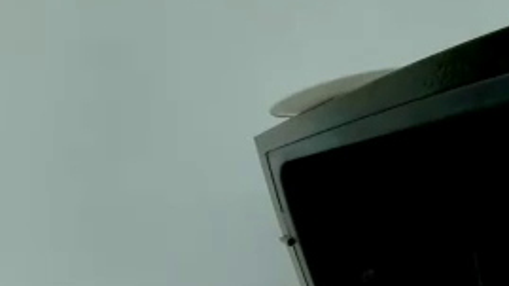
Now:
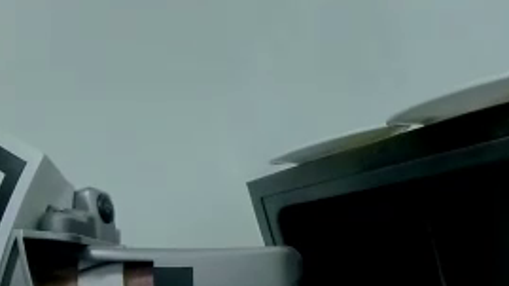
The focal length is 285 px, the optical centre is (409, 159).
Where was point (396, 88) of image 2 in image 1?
[434, 40]
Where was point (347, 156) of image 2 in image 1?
[345, 101]
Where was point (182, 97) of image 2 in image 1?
[225, 61]
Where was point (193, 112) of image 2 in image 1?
[236, 75]
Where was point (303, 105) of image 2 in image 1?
[341, 62]
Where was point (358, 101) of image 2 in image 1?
[396, 55]
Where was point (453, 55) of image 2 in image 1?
[495, 2]
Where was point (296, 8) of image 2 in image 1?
out of view
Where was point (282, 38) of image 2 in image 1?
out of view
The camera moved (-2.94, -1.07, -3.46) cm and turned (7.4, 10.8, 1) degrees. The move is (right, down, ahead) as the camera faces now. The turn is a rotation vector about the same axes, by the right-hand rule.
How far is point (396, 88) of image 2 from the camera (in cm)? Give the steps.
Same point in image 1: (434, 40)
Lens distortion: too large to triangulate
Depth by eye ≈ 57.9 cm
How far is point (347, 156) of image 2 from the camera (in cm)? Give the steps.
Same point in image 1: (345, 101)
Lens distortion: small
Corrected for the turn = (345, 101) rotated by (-7.4, -10.8, -1) degrees = (286, 138)
Shift in x = 286 − 347 = -61 px
Pixels from centre = 286 − 409 = -123 px
Depth = (focal length × move right − pixels from centre × move ahead) ÷ shift = (285 × (-2.94) − (-123) × (-3.46)) ÷ (-61) = (-837.9 − 425.58) ÷ (-61) = -1263.48 ÷ (-61) = 20.7 cm
